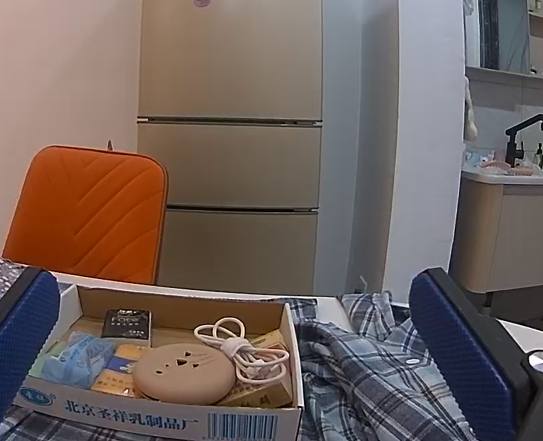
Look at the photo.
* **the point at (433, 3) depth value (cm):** 116
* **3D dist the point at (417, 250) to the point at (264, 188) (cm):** 56
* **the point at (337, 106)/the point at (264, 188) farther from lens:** point at (337, 106)
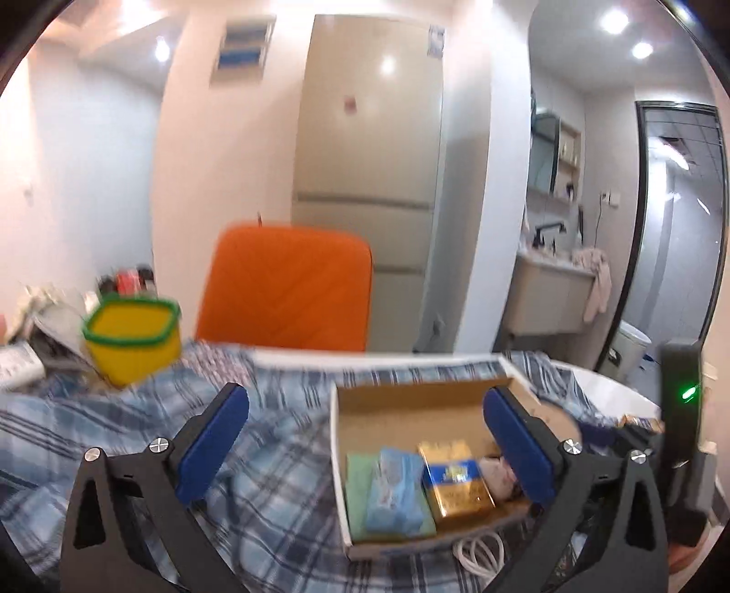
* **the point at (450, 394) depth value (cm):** 32
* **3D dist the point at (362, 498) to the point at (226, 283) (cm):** 47
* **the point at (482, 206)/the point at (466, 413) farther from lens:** point at (482, 206)
